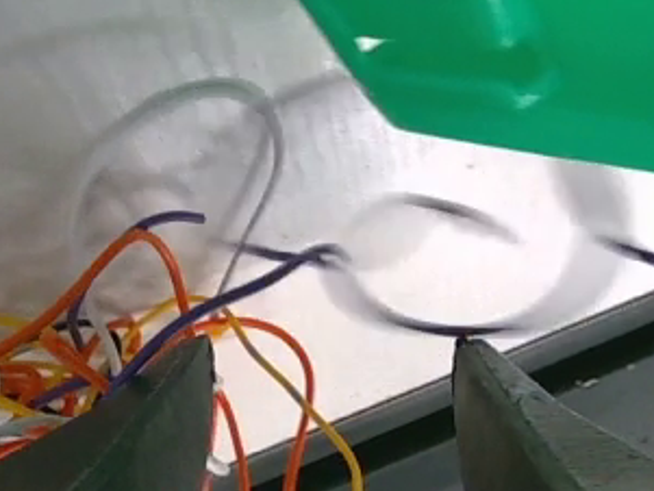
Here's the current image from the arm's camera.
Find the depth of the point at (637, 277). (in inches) The distance between the lens and the point at (637, 277) is 9.3in.
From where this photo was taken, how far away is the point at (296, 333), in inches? Looking through the camera, the point at (296, 333) is about 7.8in away.
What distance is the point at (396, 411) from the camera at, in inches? The depth of the point at (396, 411) is 9.9in.
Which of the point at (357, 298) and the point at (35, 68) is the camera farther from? Of the pair the point at (357, 298) and the point at (35, 68), the one farther out is the point at (357, 298).
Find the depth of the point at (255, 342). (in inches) The camera sees the point at (255, 342) at a depth of 7.7in.
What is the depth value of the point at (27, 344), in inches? The distance between the lens and the point at (27, 344) is 6.1in.
